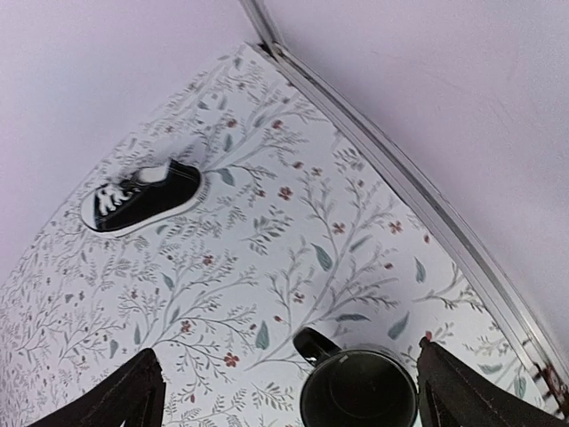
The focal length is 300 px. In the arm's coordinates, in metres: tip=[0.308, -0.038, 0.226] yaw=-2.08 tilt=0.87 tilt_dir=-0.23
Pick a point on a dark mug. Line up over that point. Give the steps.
Dark mug: at (354, 387)
Going straight down, the gripper lands at: (357, 338)
Offset right in the picture ≈ 0.003 m
Offset up in the picture ≈ -0.038 m
Picture right, in the arm's axes = (cos(yaw), sin(yaw)) = (cos(-2.08), sin(-2.08)) = (-0.487, -0.873)
Picture up, in the arm's axes = (-sin(yaw), cos(yaw)) = (0.873, -0.487)
Move = offset right × picture right + offset up × picture up = 0.003 × (-0.487, -0.873) + (-0.038) × (0.873, -0.487) = (-0.035, 0.016) m
Goal = tip + move = (0.308, -0.038) + (-0.035, 0.016) = (0.273, -0.022) m
Length of the move = √((-0.035)² + 0.016²) = 0.038 m
Lined up before the move (within 0.02 m)? 0.038 ≥ 0.02, so no
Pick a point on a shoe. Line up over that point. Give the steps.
Shoe: at (163, 191)
Going straight down, the gripper lands at: (357, 338)
Offset right in the picture ≈ -0.232 m
Offset up in the picture ≈ 0.186 m
Picture right, in the arm's axes = (cos(yaw), sin(yaw)) = (cos(-2.08), sin(-2.08)) = (-0.487, -0.873)
Picture up, in the arm's axes = (-sin(yaw), cos(yaw)) = (0.873, -0.487)
Move = offset right × picture right + offset up × picture up = -0.232 × (-0.487, -0.873) + 0.186 × (0.873, -0.487) = (0.275, 0.112) m
Goal = tip + move = (0.308, -0.038) + (0.275, 0.112) = (0.583, 0.074) m
Length of the move = √(0.275² + 0.112²) = 0.297 m
Lined up before the move (within 0.02 m)? 0.297 ≥ 0.02, so no
